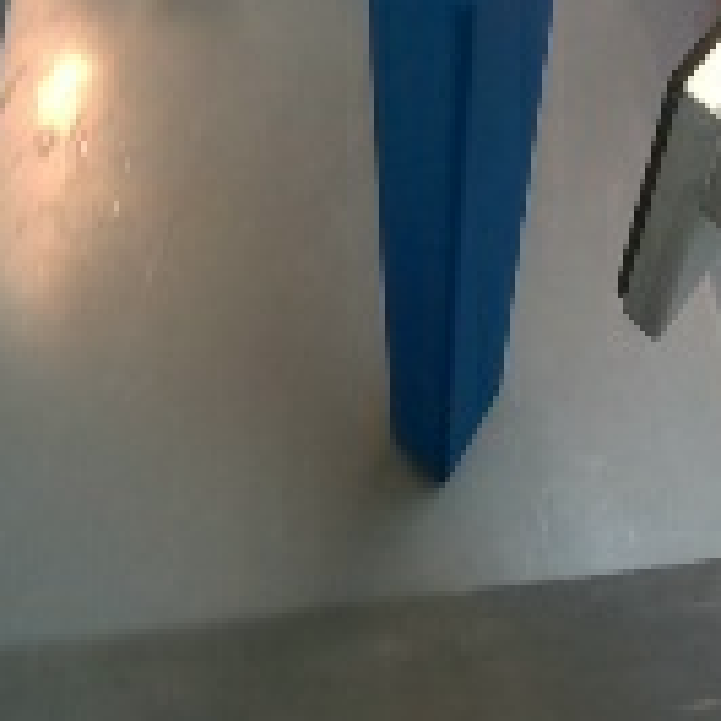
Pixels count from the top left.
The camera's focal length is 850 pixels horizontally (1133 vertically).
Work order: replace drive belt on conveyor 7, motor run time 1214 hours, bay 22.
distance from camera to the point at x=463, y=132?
The point at x=463, y=132 sits about 0.142 meters away.
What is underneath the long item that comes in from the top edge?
A smooth grey surface
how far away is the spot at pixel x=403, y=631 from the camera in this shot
0.223 meters from the camera.
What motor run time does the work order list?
1214 hours
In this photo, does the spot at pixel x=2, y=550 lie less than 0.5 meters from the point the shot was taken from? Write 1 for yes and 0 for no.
1
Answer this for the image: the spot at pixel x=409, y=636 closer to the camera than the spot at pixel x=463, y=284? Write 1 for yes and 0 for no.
0
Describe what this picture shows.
A long blue object with a pointed-looking end extends down from the top over a smooth grey surface, with part of a grey gripper-like piece at the right edge and a bright reflection at the upper left.
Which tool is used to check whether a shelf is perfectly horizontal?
A spirit level
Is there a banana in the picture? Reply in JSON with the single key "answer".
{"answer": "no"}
